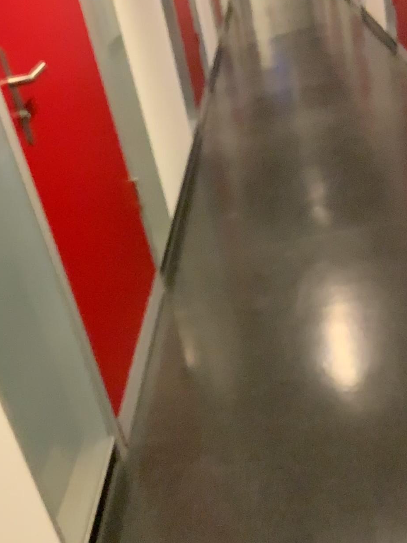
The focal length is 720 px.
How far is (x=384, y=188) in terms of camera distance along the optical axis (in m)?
3.37

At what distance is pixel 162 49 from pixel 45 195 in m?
2.53

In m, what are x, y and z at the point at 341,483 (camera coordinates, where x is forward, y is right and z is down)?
(1.78, 0.34, 0.53)

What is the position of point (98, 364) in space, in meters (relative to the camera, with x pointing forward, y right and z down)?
(2.09, -0.30, 0.27)

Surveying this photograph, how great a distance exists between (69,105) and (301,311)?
1.07 m

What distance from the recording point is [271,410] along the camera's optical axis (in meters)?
2.10

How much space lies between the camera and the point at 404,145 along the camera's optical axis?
12.5 feet

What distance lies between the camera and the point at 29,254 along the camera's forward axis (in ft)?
5.64

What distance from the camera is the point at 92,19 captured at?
8.60 feet

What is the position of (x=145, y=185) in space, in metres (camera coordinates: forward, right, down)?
(3.02, -0.24, -0.36)

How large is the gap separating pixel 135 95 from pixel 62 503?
1839 mm

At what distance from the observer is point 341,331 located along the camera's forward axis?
93.8 inches

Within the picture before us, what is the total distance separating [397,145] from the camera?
3.82 metres

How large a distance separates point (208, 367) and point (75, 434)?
23.6 inches

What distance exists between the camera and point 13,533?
1.31 metres

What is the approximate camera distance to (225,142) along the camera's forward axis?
4512mm

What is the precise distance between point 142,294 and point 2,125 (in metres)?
1.02

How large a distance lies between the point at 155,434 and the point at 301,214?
4.99 ft
